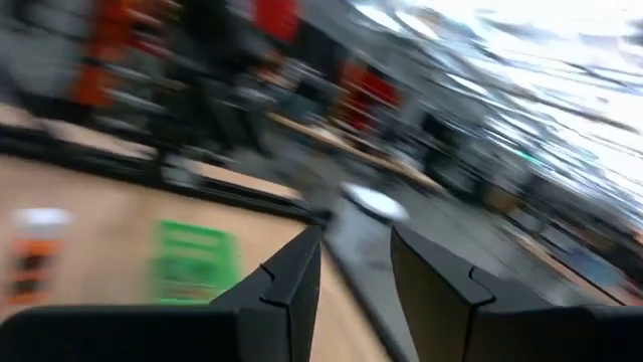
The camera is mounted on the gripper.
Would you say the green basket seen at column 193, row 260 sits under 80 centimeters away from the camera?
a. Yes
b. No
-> a
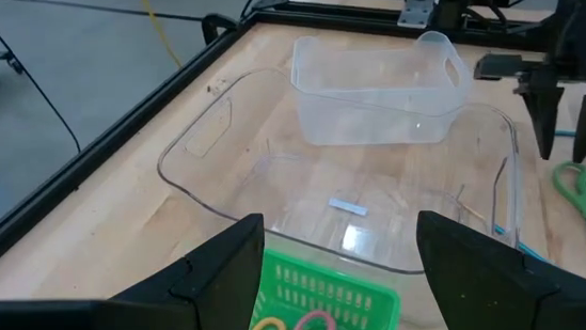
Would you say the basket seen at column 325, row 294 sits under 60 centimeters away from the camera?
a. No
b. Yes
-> b
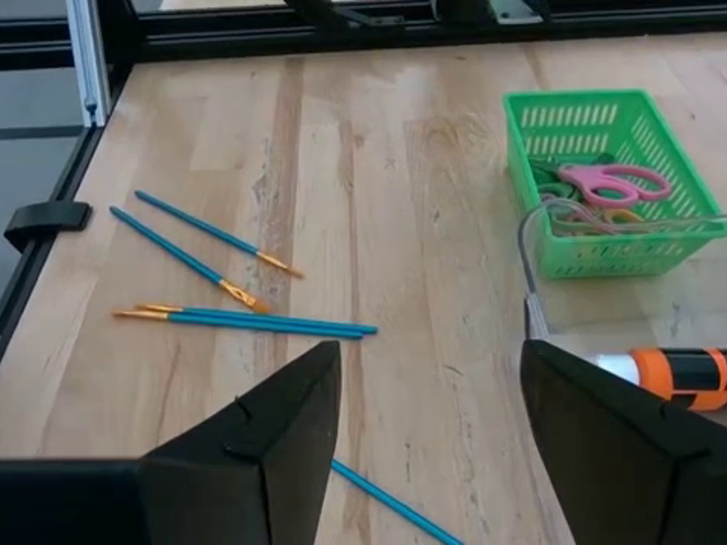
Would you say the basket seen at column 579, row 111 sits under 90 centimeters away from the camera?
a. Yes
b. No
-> a
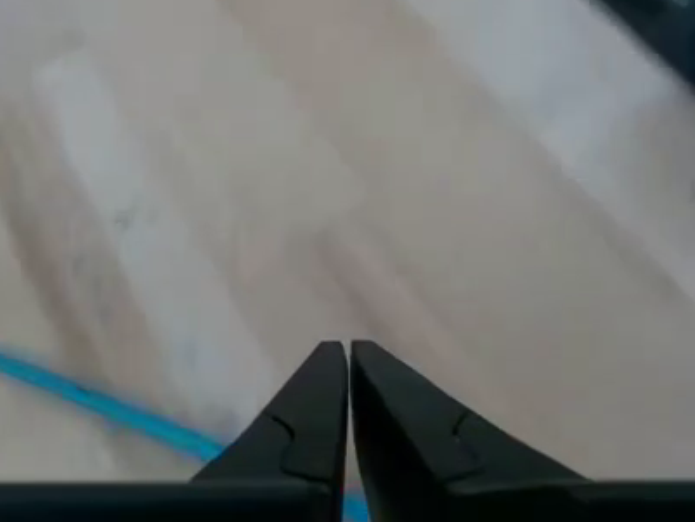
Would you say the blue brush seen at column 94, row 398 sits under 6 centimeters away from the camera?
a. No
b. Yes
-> a
